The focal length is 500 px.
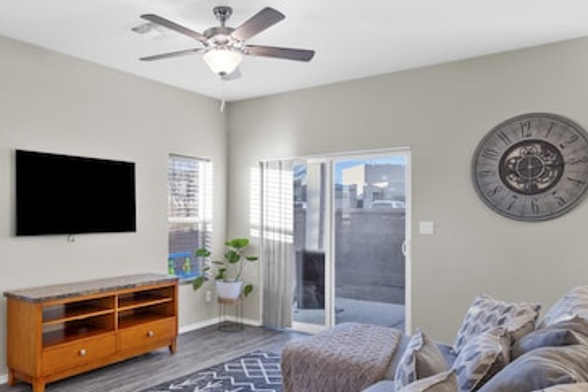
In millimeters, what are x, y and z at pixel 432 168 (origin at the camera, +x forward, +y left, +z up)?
(4874, -1266, 248)

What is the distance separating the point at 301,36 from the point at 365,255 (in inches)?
94.3

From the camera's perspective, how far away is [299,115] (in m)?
5.66

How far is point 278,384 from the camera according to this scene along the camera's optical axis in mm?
3817

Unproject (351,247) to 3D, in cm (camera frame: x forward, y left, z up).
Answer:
(541, -59, -56)

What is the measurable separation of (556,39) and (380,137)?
1.63 m

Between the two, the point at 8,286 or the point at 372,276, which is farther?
the point at 372,276

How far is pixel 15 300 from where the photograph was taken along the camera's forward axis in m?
3.56

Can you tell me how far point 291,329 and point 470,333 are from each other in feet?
10.2

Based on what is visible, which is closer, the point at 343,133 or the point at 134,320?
the point at 134,320

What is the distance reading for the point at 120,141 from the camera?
4.71m

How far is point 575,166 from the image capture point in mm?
4257

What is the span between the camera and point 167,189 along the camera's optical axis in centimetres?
525

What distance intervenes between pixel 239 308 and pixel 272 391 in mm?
2346

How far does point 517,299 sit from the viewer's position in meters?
4.45

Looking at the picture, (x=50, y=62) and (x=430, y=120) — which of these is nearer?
(x=50, y=62)

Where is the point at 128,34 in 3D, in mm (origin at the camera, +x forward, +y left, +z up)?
(3801, 1297, 1252)

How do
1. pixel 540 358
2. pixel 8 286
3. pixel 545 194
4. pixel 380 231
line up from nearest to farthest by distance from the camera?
pixel 540 358 → pixel 8 286 → pixel 545 194 → pixel 380 231

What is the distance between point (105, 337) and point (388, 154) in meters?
3.20

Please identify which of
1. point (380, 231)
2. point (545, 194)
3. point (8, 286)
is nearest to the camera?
point (8, 286)

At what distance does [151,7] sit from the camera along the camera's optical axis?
332 centimetres

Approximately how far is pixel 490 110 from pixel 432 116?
0.50 m

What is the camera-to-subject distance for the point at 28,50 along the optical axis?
3.90 meters
